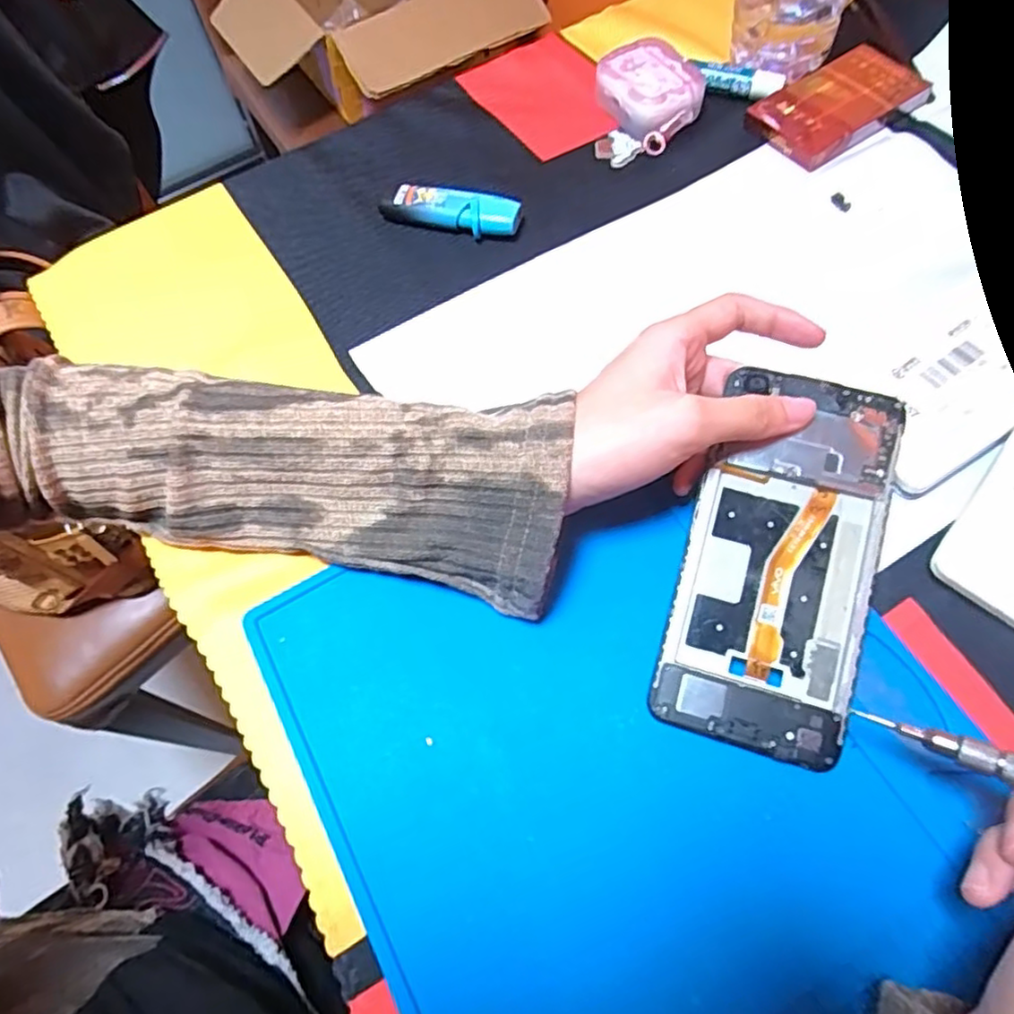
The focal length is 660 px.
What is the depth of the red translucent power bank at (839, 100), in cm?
40.1
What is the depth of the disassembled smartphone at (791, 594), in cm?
26.0
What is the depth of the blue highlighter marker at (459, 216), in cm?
38.3
